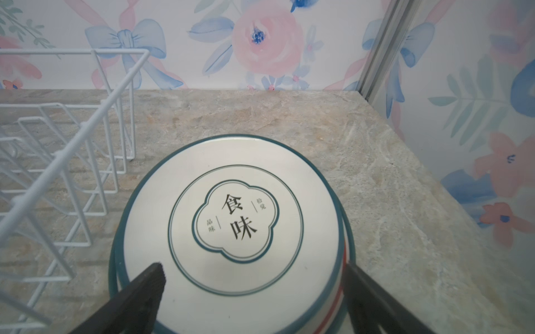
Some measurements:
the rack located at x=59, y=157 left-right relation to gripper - Left.
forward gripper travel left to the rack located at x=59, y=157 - 23 mm.
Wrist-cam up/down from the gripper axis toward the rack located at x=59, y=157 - Up.
